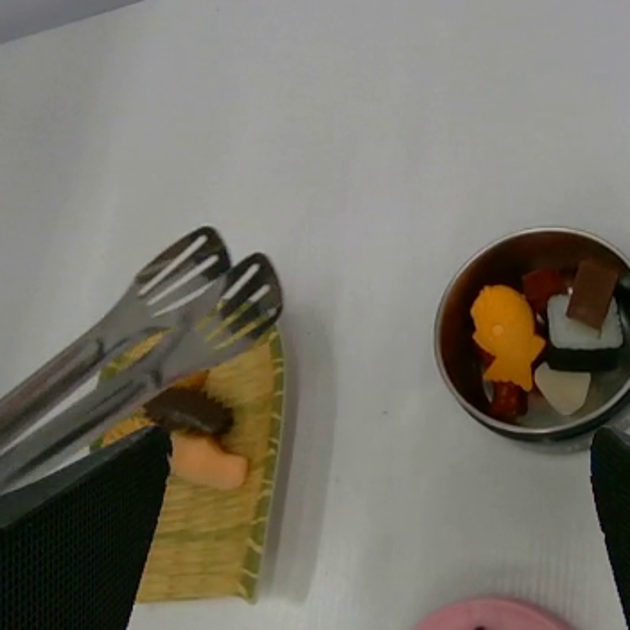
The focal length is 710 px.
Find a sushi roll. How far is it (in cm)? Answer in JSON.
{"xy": [577, 349], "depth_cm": 39.2}
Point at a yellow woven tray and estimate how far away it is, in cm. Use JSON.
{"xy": [205, 555], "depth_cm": 45.9}
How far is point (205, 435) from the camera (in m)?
0.496
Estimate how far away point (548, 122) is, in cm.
49.1
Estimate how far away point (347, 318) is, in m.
0.505
